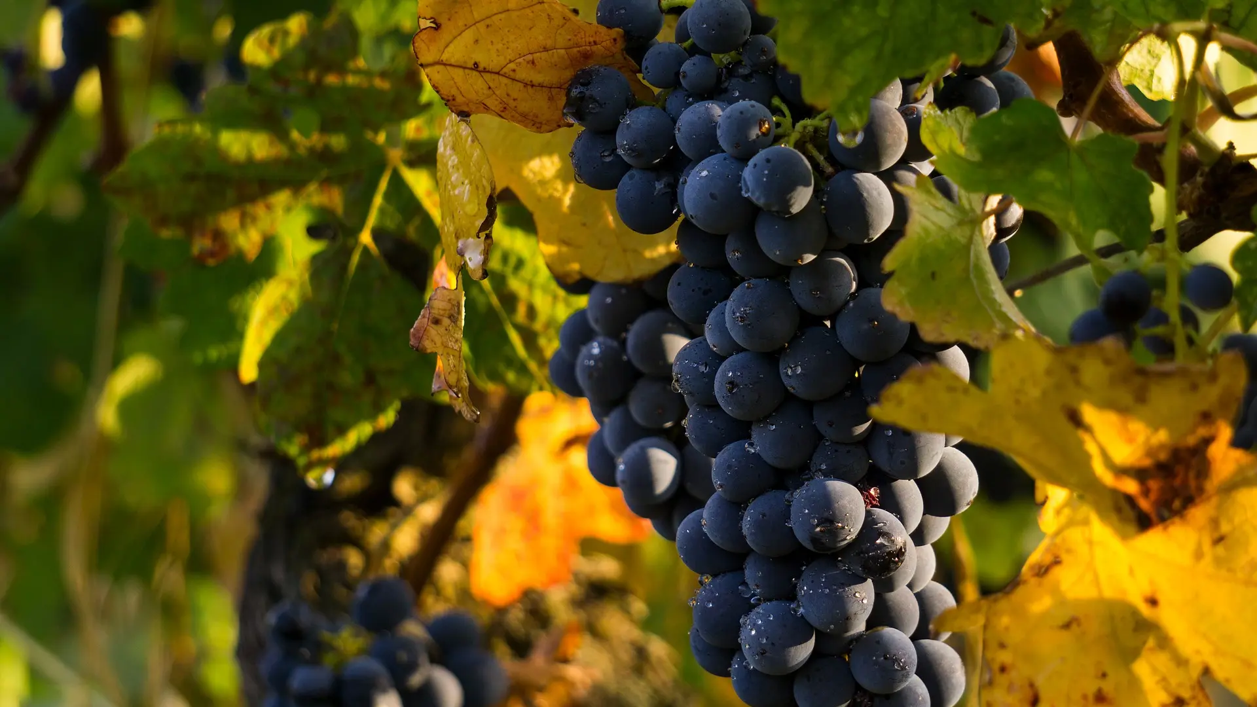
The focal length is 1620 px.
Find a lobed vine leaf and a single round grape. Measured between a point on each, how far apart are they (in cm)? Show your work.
Lobed vine leaf: at (1047, 171), depth: about 28.3 cm
Single round grape: at (718, 195), depth: about 27.7 cm
Offset in the image plane: about 5.8 cm
Depth offset = 28.3 - 27.7 = 0.6 cm
Straight-line distance = sqrt(offset in the image plane^2 + depth offset^2) = sqrt(5.8^2 + 0.6^2) = 5.8 cm
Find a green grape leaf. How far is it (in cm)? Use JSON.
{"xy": [340, 353], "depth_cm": 38.3}
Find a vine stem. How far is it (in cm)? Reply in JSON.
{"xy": [467, 486], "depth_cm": 52.1}
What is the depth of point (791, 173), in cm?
27.1
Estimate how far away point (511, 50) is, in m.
0.301
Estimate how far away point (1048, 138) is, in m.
0.282
